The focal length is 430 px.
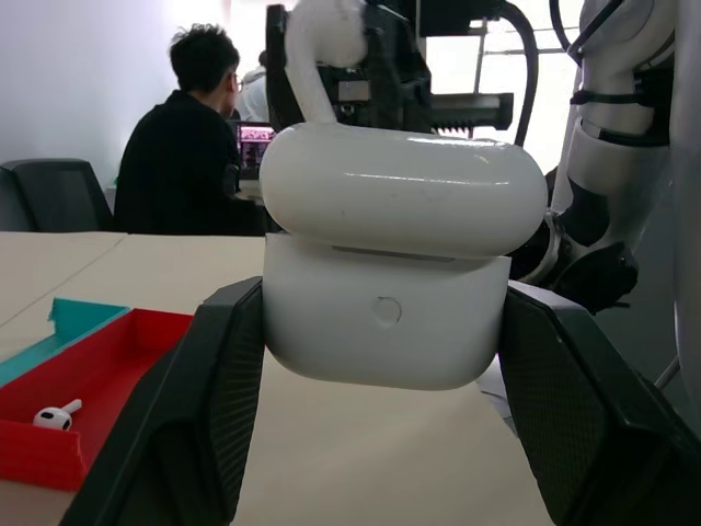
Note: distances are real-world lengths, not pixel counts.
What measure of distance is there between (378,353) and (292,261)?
0.025 metres

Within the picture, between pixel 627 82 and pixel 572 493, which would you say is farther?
pixel 627 82

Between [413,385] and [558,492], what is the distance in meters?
0.032

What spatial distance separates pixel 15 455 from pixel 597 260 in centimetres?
41.5

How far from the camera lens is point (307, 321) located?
0.087 m

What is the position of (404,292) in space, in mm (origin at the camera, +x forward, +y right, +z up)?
(85, 11, -5)

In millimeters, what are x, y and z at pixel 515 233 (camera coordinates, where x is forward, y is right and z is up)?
(77, 29, 6)

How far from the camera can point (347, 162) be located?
0.248ft

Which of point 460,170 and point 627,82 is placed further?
point 627,82

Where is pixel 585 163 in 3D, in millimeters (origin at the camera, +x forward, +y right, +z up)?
(318, 175, 76)

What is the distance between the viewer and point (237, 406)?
0.237 feet

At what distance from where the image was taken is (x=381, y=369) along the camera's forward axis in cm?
8.8

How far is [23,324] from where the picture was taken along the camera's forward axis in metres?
0.443

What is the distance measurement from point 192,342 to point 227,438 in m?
0.016

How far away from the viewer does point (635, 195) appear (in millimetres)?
312

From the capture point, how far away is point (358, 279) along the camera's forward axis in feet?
0.278

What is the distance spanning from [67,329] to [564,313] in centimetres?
49.5

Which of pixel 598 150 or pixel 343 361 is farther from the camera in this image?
pixel 598 150

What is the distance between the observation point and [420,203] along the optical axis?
74 mm

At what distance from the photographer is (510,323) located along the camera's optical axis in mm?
89

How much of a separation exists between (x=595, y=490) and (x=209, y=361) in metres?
0.060
